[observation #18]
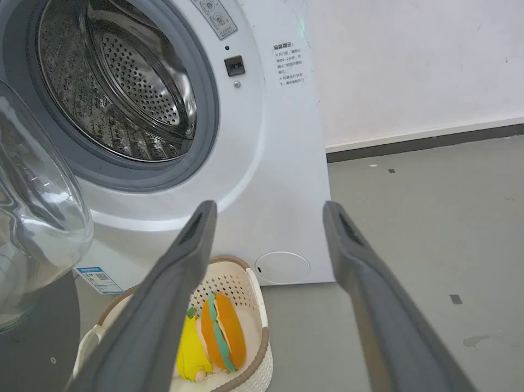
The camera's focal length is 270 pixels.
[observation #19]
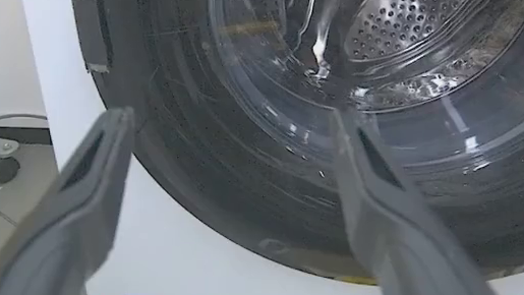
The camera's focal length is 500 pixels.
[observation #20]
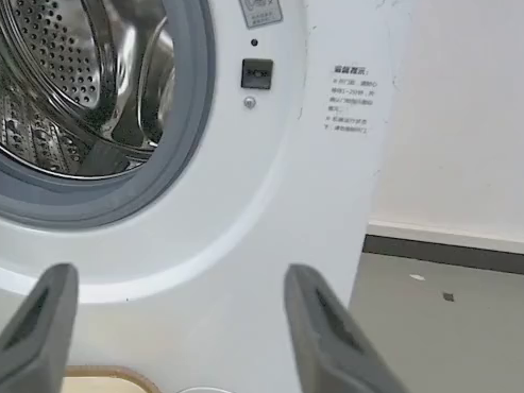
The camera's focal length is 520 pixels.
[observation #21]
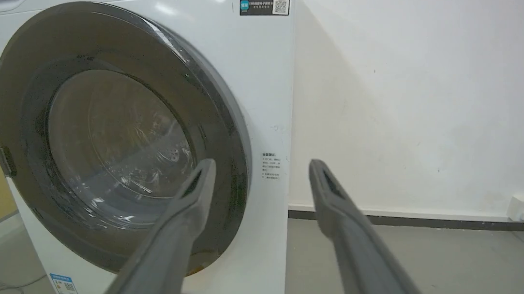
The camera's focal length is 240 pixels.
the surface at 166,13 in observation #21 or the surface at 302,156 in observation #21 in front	the surface at 166,13 in observation #21
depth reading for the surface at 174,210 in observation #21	8.0 cm
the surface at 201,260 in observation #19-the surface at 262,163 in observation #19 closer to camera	the surface at 262,163 in observation #19
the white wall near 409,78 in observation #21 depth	78.1 cm
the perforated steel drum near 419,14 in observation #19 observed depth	44.1 cm
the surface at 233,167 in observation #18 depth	43.0 cm
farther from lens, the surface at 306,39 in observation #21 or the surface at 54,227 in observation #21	the surface at 306,39 in observation #21
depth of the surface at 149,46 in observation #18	67.5 cm
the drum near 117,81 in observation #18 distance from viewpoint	72.6 cm
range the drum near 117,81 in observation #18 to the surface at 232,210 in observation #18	55.2 cm
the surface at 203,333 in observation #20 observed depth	51.2 cm
